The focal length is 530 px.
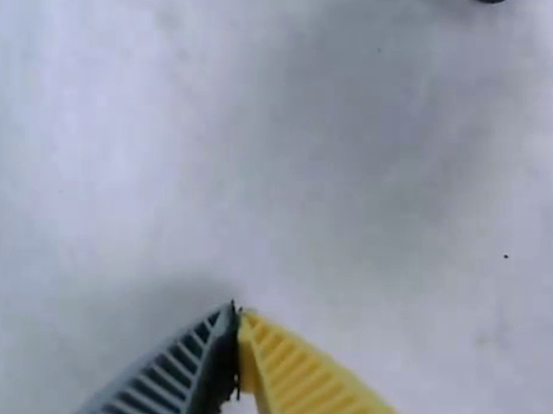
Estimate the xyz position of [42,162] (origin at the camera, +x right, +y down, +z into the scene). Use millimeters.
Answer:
(-69, -13, 157)

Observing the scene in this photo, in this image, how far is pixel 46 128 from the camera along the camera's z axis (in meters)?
0.160

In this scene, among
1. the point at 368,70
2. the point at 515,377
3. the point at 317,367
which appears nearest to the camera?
the point at 317,367

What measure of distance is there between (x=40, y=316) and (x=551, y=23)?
169 millimetres

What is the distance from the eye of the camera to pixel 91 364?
0.466 feet

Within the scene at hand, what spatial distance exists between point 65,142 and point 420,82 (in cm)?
10.6

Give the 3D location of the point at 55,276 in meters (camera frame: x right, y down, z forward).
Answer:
(-0.062, 0.019, 0.148)

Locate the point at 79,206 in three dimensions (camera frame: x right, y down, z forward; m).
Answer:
(-0.057, 0.000, 0.153)

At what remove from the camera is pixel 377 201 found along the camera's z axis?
0.150 m

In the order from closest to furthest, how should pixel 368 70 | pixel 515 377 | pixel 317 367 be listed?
1. pixel 317 367
2. pixel 515 377
3. pixel 368 70

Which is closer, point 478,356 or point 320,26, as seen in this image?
point 478,356

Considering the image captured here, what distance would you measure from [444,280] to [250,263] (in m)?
0.053

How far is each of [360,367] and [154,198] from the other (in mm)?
74

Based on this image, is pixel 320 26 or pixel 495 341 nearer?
pixel 495 341

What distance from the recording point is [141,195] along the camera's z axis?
0.153 metres

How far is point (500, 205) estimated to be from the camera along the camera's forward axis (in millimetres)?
149

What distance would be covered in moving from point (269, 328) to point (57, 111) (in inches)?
3.72

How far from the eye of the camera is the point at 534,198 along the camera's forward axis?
0.488 ft

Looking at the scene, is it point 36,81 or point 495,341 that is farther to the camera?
point 36,81

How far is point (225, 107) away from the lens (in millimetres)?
159

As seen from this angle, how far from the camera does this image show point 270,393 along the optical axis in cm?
10.1

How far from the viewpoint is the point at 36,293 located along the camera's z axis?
5.80 inches

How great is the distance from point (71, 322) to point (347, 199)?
0.083 m
